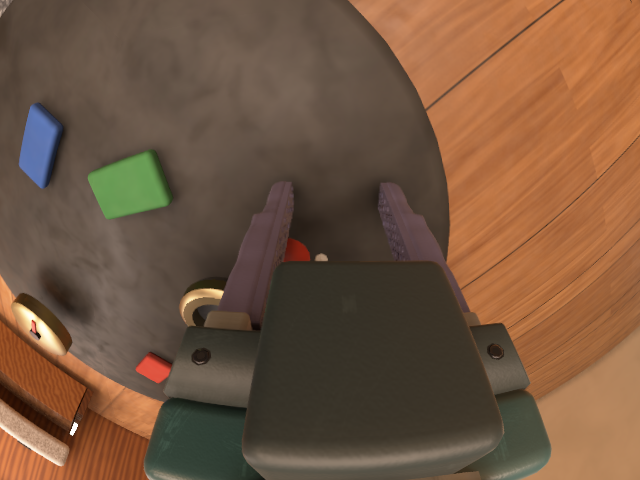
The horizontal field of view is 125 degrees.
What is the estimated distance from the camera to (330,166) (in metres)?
0.16

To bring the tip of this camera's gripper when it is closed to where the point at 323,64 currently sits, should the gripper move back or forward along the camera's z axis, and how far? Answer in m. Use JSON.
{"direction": "back", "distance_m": 0.036}

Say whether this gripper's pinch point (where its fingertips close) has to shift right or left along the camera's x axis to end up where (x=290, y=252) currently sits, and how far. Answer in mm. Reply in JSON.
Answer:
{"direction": "left", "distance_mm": 24}

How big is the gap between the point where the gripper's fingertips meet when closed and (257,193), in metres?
0.05

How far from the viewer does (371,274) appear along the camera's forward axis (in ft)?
0.16

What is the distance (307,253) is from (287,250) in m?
0.01

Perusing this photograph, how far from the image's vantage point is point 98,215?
181 mm

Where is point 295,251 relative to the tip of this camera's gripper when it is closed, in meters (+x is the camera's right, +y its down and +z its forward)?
(-0.021, 0.032, -0.025)

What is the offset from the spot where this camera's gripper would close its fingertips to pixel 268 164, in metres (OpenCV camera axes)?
(-0.039, -0.017, -0.004)

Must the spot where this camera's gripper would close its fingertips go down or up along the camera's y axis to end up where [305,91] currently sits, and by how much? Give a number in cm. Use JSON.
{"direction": "up", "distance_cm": 5.1}

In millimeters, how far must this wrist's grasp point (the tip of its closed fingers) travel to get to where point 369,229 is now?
35

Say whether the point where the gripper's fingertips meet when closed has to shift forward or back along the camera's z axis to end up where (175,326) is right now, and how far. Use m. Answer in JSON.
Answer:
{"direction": "forward", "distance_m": 0.084}

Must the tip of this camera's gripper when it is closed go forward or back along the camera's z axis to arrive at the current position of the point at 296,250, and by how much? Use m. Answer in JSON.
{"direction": "back", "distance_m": 0.024}

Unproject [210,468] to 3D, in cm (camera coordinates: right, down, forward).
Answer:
(-1.9, 3.9, 3.7)

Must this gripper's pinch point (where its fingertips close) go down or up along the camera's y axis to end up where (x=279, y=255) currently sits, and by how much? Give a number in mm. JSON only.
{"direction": "down", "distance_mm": 32}

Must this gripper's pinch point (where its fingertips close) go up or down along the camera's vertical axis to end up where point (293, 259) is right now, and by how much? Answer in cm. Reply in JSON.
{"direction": "down", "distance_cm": 3.5}

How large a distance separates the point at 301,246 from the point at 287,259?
1.0 centimetres

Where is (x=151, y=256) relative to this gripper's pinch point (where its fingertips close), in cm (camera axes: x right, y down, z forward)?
(-14.1, 3.9, 3.6)

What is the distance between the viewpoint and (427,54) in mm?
482
